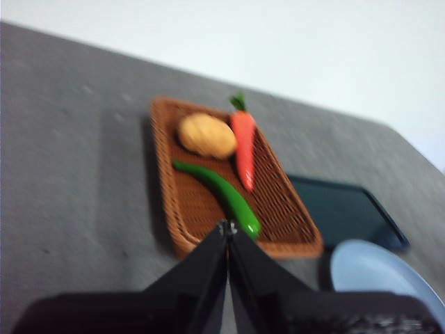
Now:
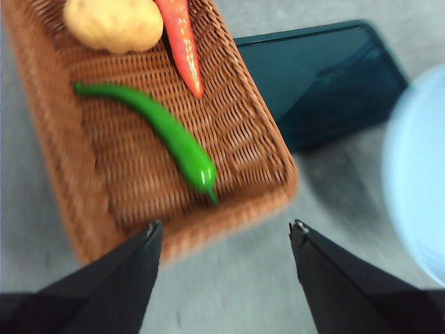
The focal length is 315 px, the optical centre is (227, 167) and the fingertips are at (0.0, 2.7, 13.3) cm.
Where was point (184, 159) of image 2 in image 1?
[238, 216]
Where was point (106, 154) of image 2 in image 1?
[185, 203]
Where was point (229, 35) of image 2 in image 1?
[276, 159]
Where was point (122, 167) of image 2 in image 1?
[194, 213]
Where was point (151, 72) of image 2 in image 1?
[221, 172]
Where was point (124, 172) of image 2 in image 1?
[195, 217]
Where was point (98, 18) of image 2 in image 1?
[202, 131]
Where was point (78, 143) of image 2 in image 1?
[176, 187]
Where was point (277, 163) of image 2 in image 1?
[306, 231]
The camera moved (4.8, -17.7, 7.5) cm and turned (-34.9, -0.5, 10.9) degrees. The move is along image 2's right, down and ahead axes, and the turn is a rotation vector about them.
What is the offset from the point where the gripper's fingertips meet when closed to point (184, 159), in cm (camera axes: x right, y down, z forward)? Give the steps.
Match in image 1: (238, 216)
Lens distortion: small
Without the rotation = (238, 216) rotated by (34.9, 0.5, -10.9) degrees = (232, 10)
Parallax in y = 10 - 159 = -149 px
Pixels from centre = 10 - 167 = -157 px
Depth = (focal length * move down - pixels from centre * move ahead) / parallax = (315 * (-17.7) - (-157) * 7.5) / (-149) = (-5575.5 - (-1177.5)) / (-149) = -4398 / (-149) = 29.5 cm
Right of the camera = (x - centre x) * depth / focal length = (184 - 227) * 29.5 / 315 = -4.0 cm
Down from the camera = (y - centre y) * depth / focal length = (159 - 167) * 29.5 / 315 = -0.7 cm
From the fingertips = (right, down, depth) - fingertips = (-4.0, -0.7, 29.5) - (0.0, 2.7, 13.3) = (-4.0, -3.4, 16.2) cm
Is that point where the fingertips would close? no
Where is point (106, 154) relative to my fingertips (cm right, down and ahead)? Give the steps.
Match in image 1: (185, 203)
Lens distortion: small
Without the rotation = (185, 203) rotated by (34.9, 0.5, -10.9) degrees = (171, 7)
Parallax in y = 7 - 154 = -147 px
Pixels from centre = 7 - 167 = -160 px
Depth = (focal length * move down - pixels from centre * move ahead) / parallax = (315 * (-17.7) - (-160) * 7.5) / (-147) = (-5575.5 - (-1200)) / (-147) = -4375.5 / (-147) = 29.8 cm
Right of the camera = (x - centre x) * depth / focal length = (106 - 227) * 29.8 / 315 = -11.4 cm
Down from the camera = (y - centre y) * depth / focal length = (154 - 167) * 29.8 / 315 = -1.2 cm
From the fingertips = (right, down, depth) - fingertips = (-11.4, -1.2, 29.8) - (0.0, 2.7, 13.3) = (-11.4, -3.9, 16.5) cm
Is that point where the fingertips would close? no
